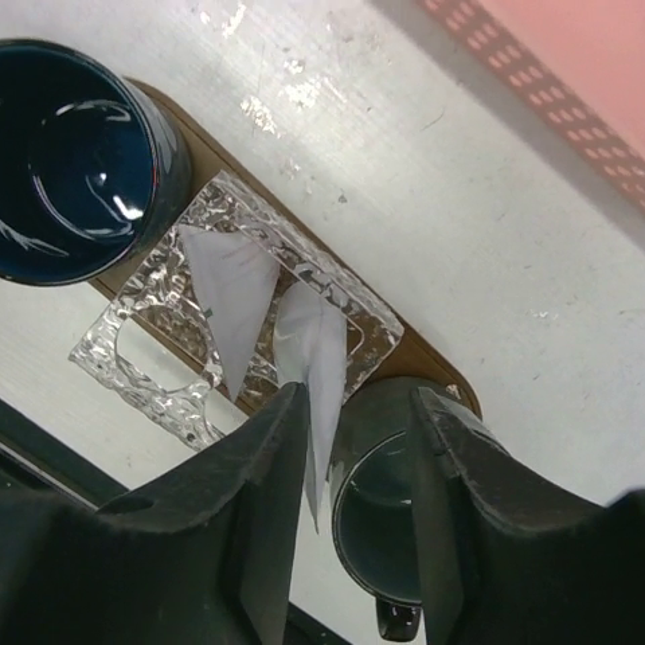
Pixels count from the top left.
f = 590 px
Q: How far the fingers are from the pink basket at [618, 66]?
a: 29 cm b: 58 cm
A: a: 29 cm
Q: What's the approach-axis offset to the dark blue mug at [51, 167] from the fingertips?
a: 7 cm b: 16 cm
A: b: 16 cm
Q: The dark blue mug at [51, 167], left of the hand or right of it?
a: left b: right
A: a: left
